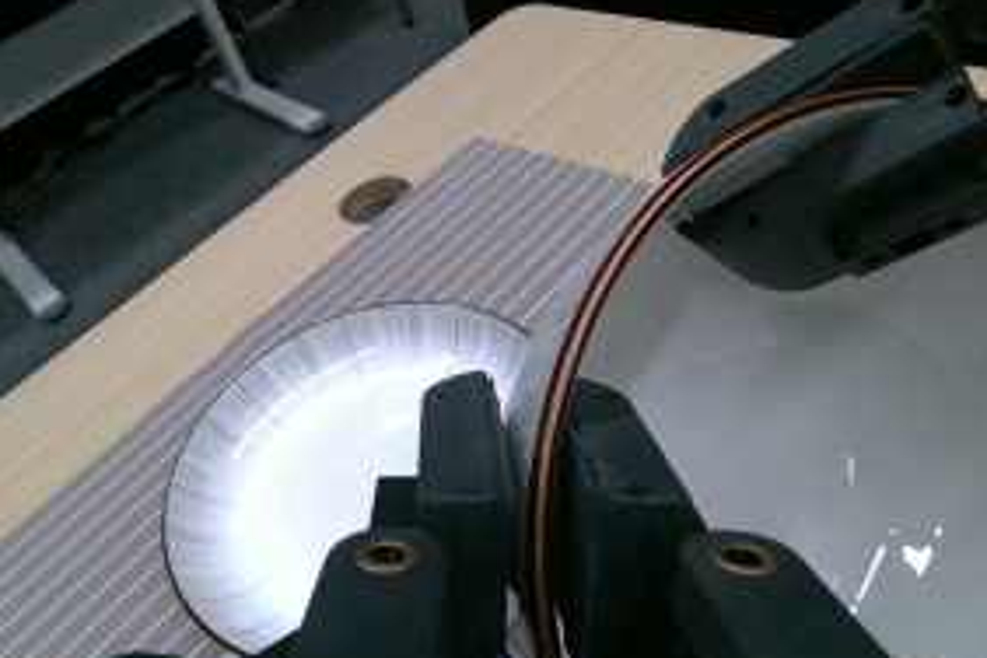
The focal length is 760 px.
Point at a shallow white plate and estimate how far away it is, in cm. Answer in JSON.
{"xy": [309, 428], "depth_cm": 36.7}
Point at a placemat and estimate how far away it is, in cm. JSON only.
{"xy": [502, 229], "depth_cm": 44.2}
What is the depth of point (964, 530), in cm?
13.2
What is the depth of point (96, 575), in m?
0.353
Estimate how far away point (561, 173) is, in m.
0.462
